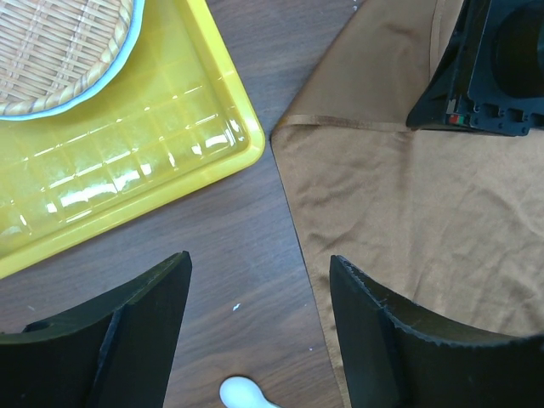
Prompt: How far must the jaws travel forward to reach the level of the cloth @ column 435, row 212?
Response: 14.2 cm

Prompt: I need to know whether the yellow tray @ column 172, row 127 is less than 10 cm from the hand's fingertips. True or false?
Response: false

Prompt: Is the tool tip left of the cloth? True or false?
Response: true

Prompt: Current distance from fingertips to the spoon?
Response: 22.6 cm

